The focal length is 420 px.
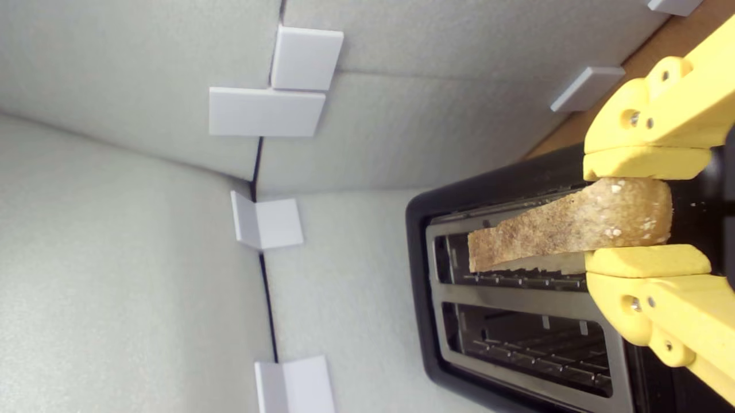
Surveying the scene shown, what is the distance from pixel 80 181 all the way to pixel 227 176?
0.527 feet

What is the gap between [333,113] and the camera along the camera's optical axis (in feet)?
1.48

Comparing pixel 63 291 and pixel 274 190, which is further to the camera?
pixel 274 190

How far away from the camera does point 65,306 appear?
0.33m

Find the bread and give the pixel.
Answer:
[569,227]

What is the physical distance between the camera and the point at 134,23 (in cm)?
32.2

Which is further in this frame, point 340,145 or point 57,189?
point 340,145

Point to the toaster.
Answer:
(516,322)

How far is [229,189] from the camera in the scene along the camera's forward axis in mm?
510

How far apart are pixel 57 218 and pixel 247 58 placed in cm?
20.3

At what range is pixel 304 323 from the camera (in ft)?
1.68

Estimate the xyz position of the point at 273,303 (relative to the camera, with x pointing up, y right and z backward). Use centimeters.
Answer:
(-10.6, -9.9, -51.3)

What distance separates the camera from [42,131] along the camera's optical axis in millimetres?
379

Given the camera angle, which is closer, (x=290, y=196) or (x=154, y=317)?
(x=154, y=317)

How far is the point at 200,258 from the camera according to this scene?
437mm

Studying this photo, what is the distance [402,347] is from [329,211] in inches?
7.68

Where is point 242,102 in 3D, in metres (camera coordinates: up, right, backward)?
(0.107, -0.108, -0.410)

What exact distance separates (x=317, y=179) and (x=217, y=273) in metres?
0.18

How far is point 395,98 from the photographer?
44.9 cm
